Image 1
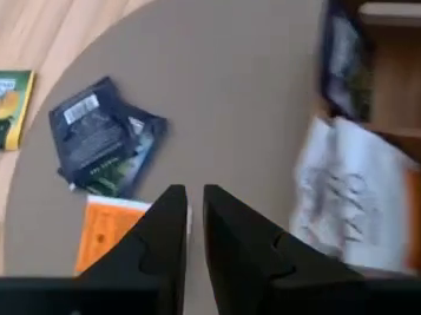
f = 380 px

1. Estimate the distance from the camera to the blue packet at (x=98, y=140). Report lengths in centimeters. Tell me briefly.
Approximately 29.7 cm.
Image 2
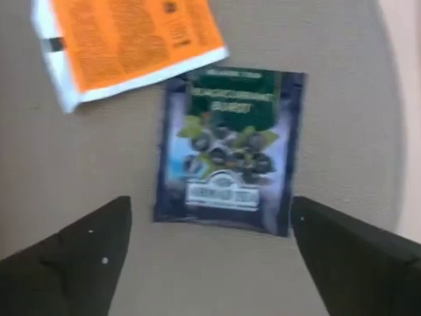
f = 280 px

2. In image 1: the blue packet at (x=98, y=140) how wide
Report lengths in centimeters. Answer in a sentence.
My estimate is 6.4 cm.
